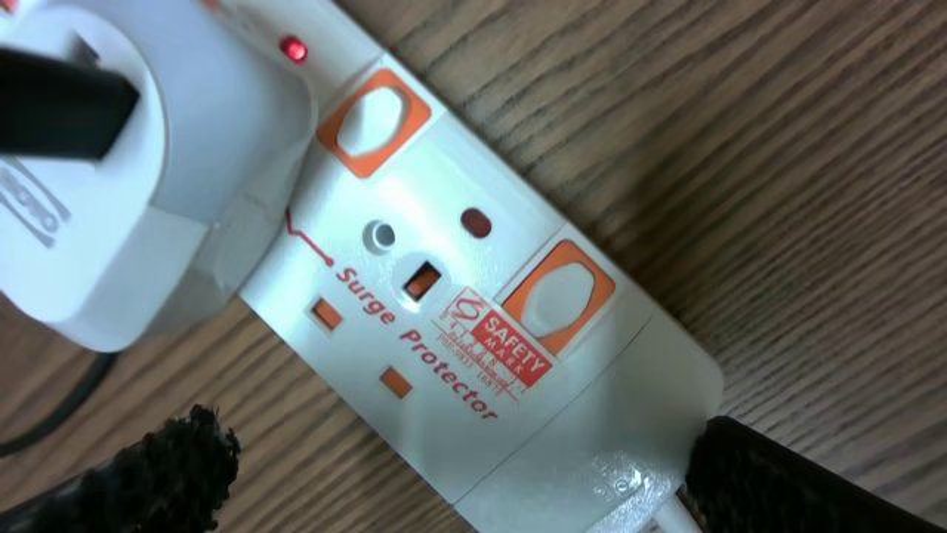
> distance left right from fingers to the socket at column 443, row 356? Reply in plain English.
0.2 inches left to line up with the socket at column 443, row 356.
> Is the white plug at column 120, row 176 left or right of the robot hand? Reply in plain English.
That's left.
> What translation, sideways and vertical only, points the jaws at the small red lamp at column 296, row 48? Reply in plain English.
1.5 inches left and 2.8 inches up in the gripper frame.
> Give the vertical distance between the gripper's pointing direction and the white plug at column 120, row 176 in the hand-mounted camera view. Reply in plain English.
2.1 inches up relative to the gripper axis.
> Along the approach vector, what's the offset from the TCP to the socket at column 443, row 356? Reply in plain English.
About 0.6 inches.
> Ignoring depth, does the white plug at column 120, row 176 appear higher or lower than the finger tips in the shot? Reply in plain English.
In the shot, the white plug at column 120, row 176 appears higher than the finger tips.
